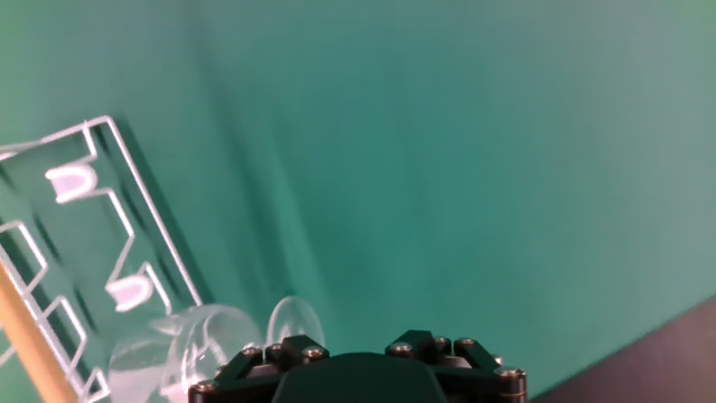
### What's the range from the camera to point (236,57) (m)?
Close to 0.346 m.

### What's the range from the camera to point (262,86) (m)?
Close to 0.351 m.

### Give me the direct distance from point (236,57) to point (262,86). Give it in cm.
About 2.5 cm apart.

